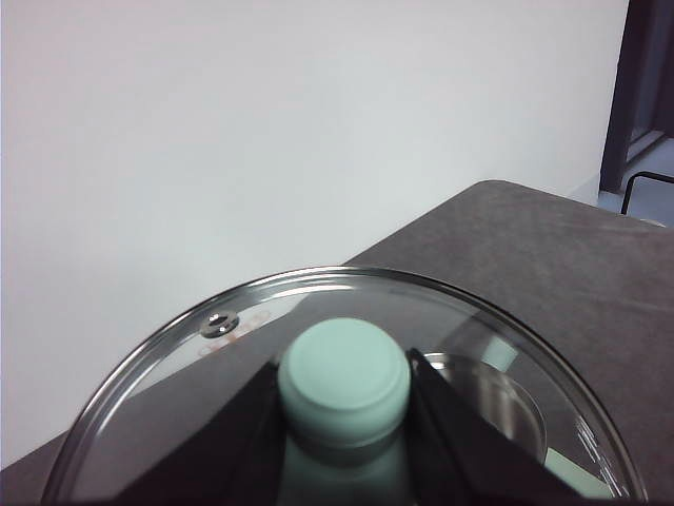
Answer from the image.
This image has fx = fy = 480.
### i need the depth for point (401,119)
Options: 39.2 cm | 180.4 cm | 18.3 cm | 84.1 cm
84.1 cm

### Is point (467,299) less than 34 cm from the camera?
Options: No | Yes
Yes

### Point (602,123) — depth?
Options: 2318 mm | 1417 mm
1417 mm

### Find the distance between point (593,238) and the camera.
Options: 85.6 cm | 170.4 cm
85.6 cm

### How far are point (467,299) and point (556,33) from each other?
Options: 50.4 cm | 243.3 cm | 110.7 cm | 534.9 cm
110.7 cm

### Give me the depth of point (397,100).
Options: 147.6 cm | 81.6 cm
81.6 cm

